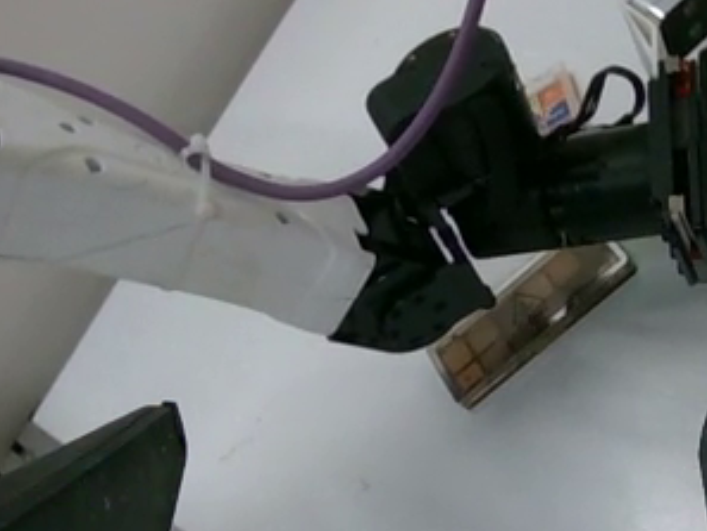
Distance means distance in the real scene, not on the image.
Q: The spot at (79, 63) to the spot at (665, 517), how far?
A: 67.0cm.
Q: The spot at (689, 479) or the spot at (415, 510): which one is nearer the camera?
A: The spot at (689, 479).
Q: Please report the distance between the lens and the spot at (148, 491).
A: 13.8cm.
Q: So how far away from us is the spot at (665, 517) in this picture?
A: 42.6cm.
